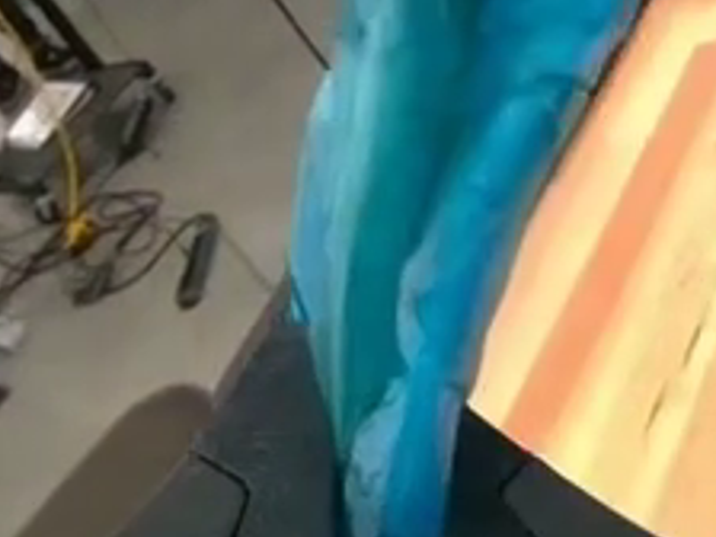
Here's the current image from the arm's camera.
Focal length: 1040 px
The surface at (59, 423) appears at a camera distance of seven feet.
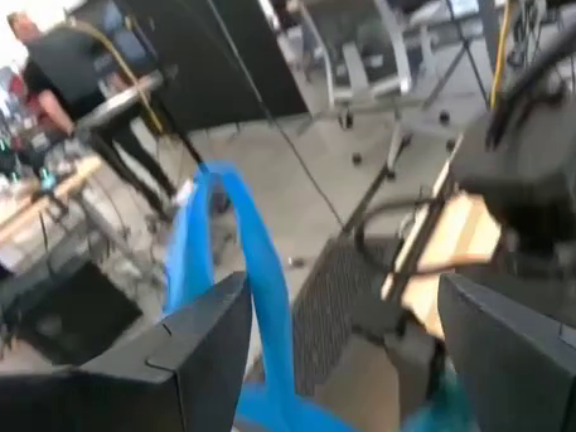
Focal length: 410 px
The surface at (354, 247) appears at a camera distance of four feet.
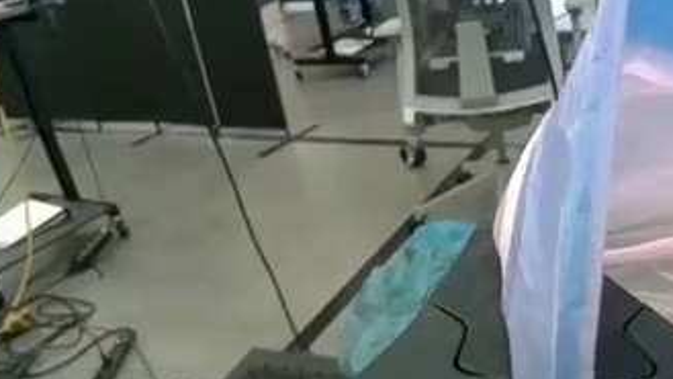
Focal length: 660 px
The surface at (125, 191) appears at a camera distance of eleven feet.
